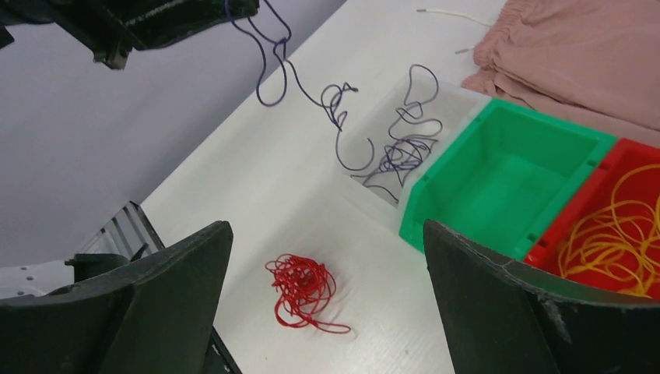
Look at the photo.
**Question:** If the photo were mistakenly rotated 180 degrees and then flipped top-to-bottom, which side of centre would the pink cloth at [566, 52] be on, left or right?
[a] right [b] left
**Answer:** b

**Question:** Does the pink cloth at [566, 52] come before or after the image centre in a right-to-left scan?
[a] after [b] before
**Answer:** b

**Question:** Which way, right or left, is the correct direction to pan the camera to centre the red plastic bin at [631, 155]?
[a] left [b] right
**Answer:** b

